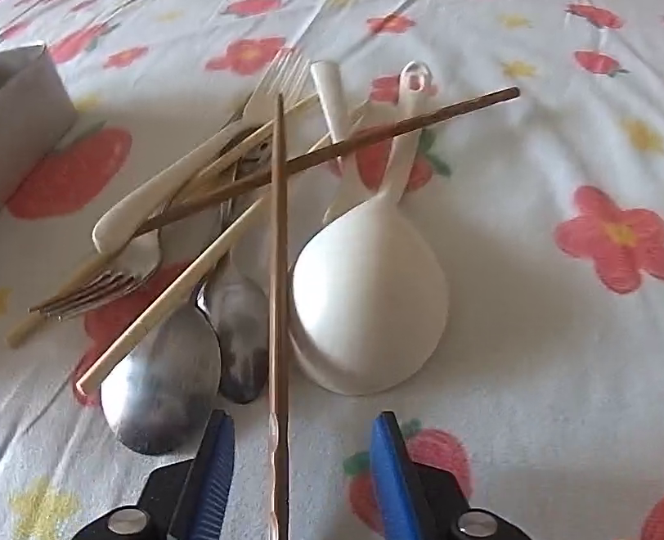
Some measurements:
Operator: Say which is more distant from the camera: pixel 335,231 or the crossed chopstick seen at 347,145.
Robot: The crossed chopstick seen at 347,145.
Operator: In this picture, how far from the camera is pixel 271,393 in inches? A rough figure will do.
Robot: 6 inches.
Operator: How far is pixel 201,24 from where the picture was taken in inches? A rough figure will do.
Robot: 14 inches.
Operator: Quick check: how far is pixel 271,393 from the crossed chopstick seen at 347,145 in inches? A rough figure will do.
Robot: 5 inches.
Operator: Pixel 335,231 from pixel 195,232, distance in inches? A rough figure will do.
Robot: 3 inches.
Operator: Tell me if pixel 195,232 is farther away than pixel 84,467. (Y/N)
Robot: Y.
